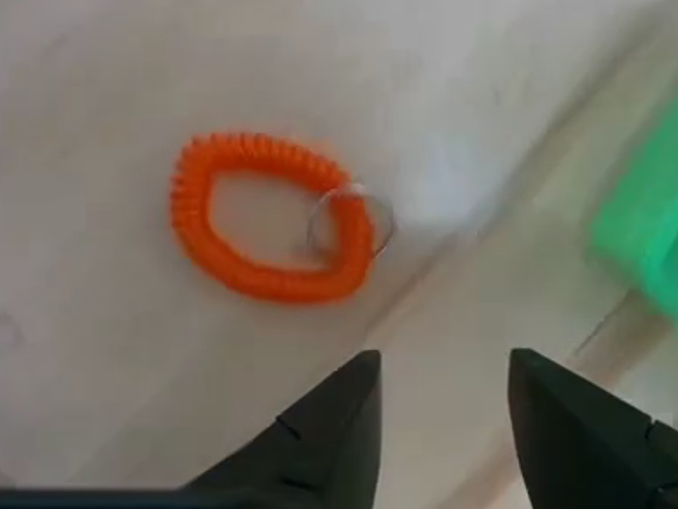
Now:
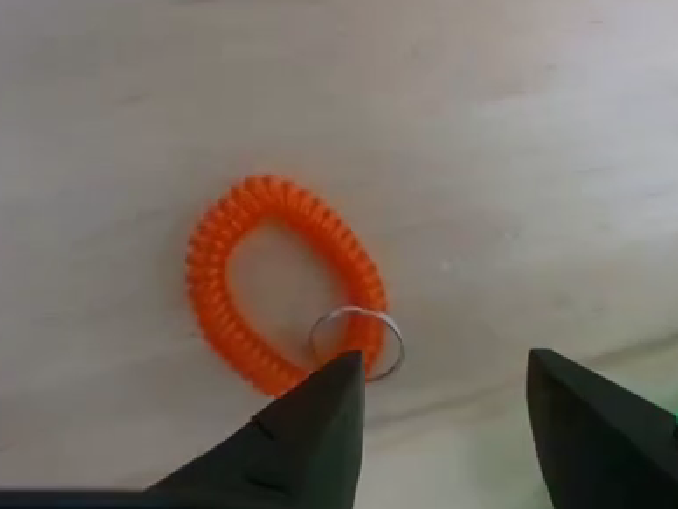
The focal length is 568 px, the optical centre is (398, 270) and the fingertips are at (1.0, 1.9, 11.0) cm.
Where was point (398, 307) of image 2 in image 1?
[370, 175]
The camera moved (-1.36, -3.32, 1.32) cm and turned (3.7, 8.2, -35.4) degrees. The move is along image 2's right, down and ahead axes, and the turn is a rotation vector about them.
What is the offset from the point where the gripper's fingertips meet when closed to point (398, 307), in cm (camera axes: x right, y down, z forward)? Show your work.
Same point in image 1: (370, 175)
Lens distortion: small
With the camera's turn undone = (370, 175) rotated by (-3.7, -8.2, 35.4) degrees = (343, 186)
Parallax in y = 186 - 307 = -121 px
Pixels from centre = 186 - 270 = -84 px
Depth = (focal length * move down - pixels from centre * move ahead) / parallax = (568 * (-3.32) - (-84) * 1.32) / (-121) = (-1885.76 - (-110.88)) / (-121) = -1774.88 / (-121) = 14.7 cm
Right of the camera = (x - centre x) * depth / focal length = (398 - 398) * 14.7 / 568 = 0.0 cm
Down from the camera = (y - centre y) * depth / focal length = (307 - 270) * 14.7 / 568 = 1.0 cm
From the fingertips = (right, down, depth) - fingertips = (0.0, 1.0, 14.7) - (1.0, 1.9, 11.0) = (-1.0, -0.9, 3.7) cm
If I closed now, would that point be between the fingertips? no
